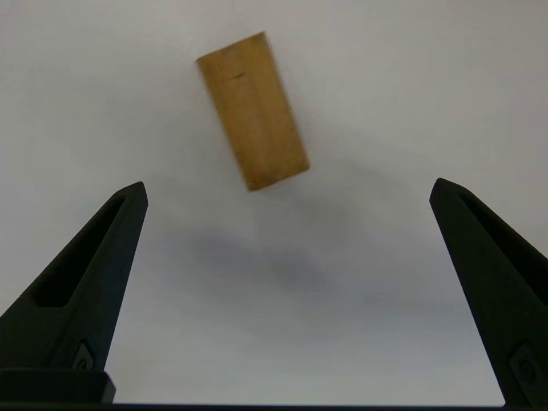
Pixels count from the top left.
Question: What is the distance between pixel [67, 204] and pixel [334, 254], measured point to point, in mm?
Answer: About 142 millimeters.

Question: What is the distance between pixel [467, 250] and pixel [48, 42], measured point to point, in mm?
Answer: About 183 millimeters.

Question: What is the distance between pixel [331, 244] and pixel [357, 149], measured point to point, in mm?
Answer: About 53 millimeters.

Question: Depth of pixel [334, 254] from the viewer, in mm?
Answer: About 206 millimeters.

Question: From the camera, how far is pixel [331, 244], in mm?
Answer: About 204 millimeters.

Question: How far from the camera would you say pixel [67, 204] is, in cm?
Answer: About 17.7 centimeters.

